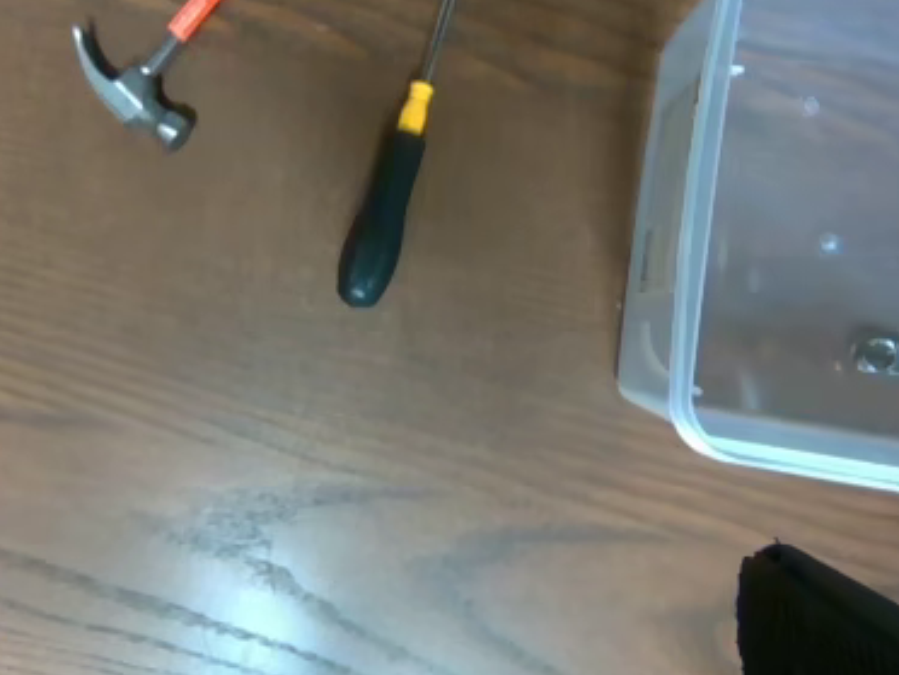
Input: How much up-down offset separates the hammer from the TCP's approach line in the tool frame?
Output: Nudge it 0.2 in up.
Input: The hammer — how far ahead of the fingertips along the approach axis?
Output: The hammer: 10.9 in.
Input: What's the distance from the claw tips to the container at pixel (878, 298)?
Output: The container at pixel (878, 298) is 13.2 in away.
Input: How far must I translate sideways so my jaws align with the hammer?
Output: Estimate: 4.0 in left.
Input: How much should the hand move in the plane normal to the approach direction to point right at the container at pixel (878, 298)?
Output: Move 8.9 in right and 3.0 in down.
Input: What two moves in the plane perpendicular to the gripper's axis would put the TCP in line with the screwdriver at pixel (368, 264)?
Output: Go 0.1 in right and 2.4 in down.
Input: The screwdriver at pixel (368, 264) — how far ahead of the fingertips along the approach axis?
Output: That'd be 9.3 in.
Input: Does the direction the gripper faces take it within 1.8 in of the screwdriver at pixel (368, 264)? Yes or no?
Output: no
